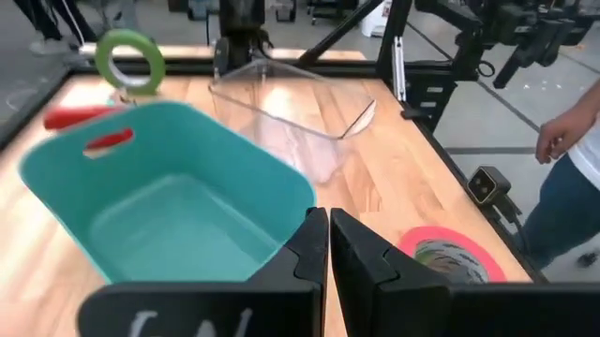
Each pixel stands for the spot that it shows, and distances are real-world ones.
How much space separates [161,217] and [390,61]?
24.84 inches

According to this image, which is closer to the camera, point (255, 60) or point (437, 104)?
point (255, 60)

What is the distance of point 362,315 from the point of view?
7.0 cm

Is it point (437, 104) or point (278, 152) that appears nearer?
point (278, 152)

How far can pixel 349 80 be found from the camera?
0.766m

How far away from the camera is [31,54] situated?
2524 mm

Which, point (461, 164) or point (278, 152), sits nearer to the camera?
point (278, 152)

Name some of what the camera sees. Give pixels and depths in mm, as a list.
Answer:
- person [572, 178]: 628 mm

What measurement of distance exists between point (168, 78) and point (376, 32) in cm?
350.1

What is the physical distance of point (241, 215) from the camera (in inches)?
16.13

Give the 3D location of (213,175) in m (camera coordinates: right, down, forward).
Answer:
(-0.123, 0.005, 0.419)

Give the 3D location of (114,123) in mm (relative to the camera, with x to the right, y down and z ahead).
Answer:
(-230, -59, 368)

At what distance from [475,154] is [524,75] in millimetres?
1836

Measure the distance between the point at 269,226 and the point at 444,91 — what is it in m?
0.687

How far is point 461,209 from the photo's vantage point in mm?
464

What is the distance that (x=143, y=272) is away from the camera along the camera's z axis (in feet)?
1.114

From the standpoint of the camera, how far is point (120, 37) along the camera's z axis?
1.810ft

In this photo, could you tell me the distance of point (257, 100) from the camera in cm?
65.3
